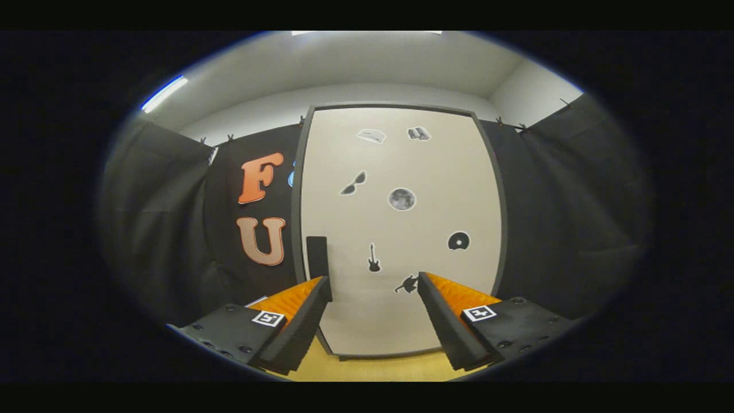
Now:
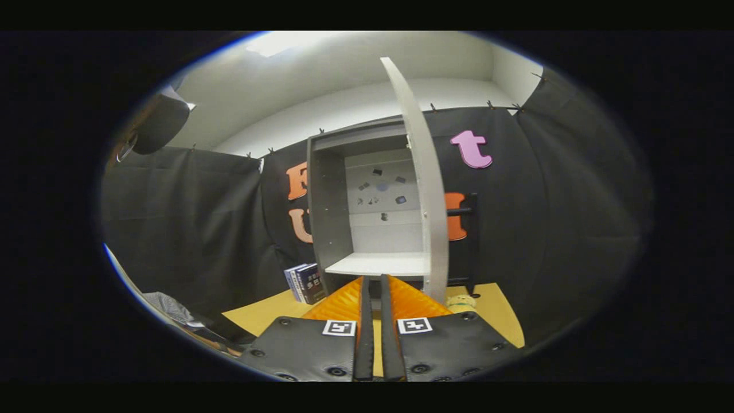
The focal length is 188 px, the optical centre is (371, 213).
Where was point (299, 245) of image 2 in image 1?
[249, 265]
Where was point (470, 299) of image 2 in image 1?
hidden
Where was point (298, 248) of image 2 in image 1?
[248, 269]
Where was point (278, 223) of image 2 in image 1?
[223, 235]
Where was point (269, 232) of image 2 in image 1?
[210, 243]
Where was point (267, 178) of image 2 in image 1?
[215, 172]
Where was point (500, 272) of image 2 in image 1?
hidden
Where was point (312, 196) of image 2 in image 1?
[270, 206]
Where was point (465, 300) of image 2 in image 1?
hidden
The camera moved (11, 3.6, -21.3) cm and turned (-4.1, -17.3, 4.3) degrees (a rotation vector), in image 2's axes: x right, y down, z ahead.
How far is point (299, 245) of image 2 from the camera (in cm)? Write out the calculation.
In image 1: (249, 265)
Lens distortion: too large to triangulate
Depth by eye ≈ 123.9 cm
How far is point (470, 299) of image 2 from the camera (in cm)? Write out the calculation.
In image 1: hidden, so can't triangulate
Depth by eye ≈ 63.2 cm
